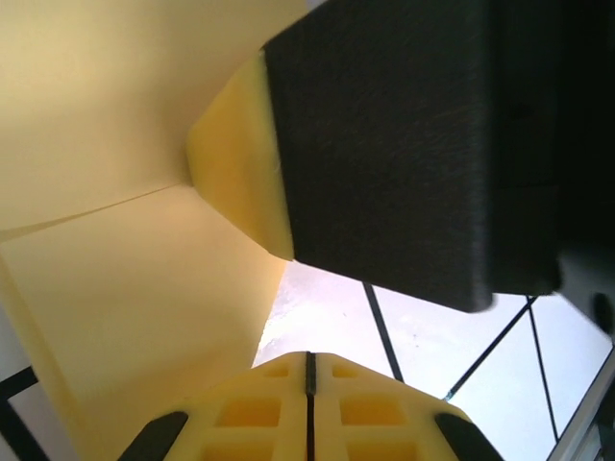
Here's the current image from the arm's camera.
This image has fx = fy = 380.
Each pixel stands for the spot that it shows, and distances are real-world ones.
dist point <525, 269> to point <128, 35>: 9.7 cm.
range to point <235, 298>: 10.6 cm.
lens-to-point <525, 269> distance: 6.2 cm.
depth reading for point <128, 35>: 8.8 cm.
larger camera distance point <180, 176> or point <289, 177>: Point <180, 176>.
